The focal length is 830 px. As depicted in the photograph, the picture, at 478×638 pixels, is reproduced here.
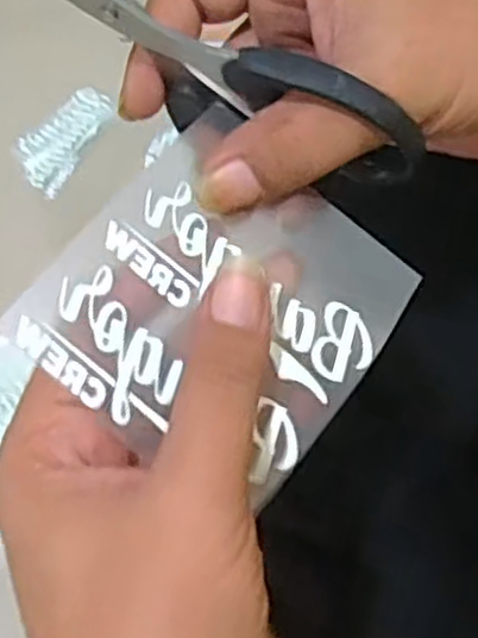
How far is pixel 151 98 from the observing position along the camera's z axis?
10.20 inches

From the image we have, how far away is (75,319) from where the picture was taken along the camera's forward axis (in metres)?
0.238

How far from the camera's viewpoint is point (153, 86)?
25.8 centimetres

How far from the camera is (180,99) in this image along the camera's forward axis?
0.262 meters

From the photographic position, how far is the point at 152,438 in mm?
241

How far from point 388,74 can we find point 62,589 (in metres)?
0.167

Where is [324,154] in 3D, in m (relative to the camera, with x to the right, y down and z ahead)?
(0.025, -0.049, 0.241)

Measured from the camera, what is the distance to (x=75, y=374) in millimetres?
238

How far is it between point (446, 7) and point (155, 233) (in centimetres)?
11.3

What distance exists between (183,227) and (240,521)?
0.284ft

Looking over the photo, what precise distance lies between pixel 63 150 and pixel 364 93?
1.517 feet

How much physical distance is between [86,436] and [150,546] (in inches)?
1.65

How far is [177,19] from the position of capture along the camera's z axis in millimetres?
265

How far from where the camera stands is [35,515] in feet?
0.738

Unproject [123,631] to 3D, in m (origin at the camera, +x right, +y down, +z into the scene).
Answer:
(-0.027, 0.071, 0.203)

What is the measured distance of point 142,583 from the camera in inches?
8.07

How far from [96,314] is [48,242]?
0.409 m

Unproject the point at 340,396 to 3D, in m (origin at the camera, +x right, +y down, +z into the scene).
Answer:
(0.030, 0.022, 0.251)
